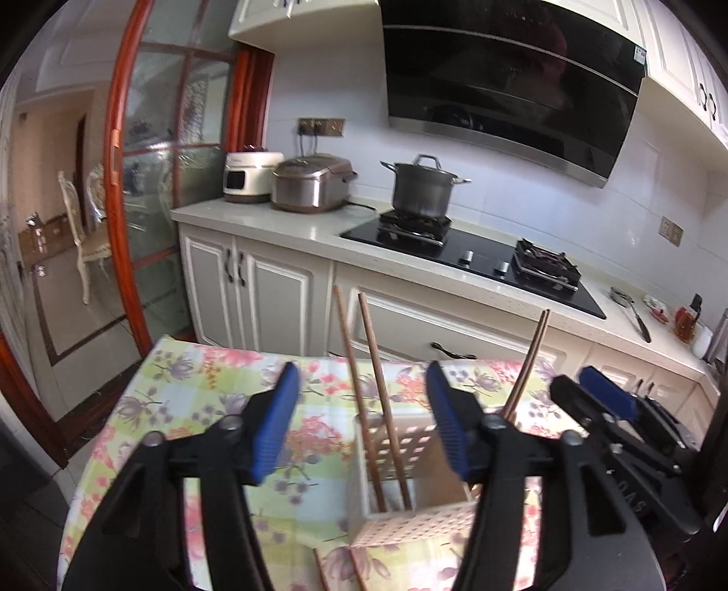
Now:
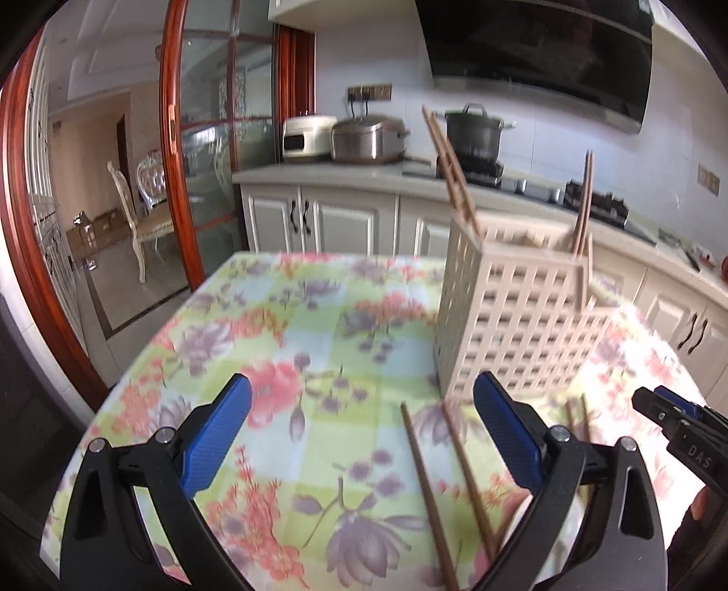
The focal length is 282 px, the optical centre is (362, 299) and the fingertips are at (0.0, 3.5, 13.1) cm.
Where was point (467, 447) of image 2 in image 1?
[368, 583]
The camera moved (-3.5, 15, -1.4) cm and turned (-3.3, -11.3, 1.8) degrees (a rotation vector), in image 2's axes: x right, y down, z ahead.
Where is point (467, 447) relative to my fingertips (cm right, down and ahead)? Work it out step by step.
In image 1: (368, 583)
Lens distortion: too large to triangulate
Estimated depth ≈ 19.3 cm
Right of the camera ≈ 8.4 cm
Down from the camera ≈ 12.0 cm
Offset = (right, down, depth) - fingertips = (8.4, 12.0, 19.3) - (0.0, 3.5, 13.1) = (8.4, 8.5, 6.2) cm
Between the fingers? no
